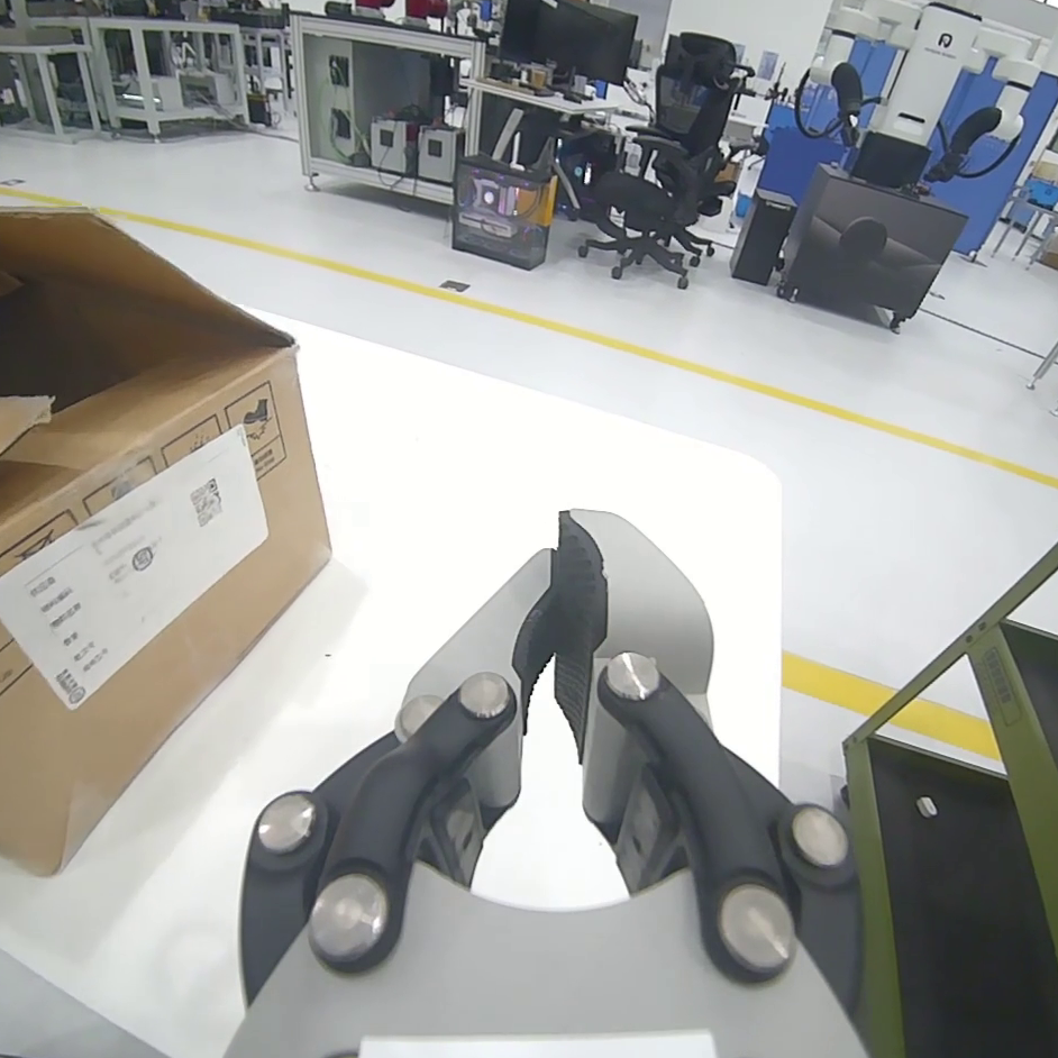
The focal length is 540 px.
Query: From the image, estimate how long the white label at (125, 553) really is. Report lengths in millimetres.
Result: 129
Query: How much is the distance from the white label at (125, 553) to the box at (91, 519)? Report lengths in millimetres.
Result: 24
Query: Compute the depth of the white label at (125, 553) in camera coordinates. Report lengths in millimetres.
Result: 231
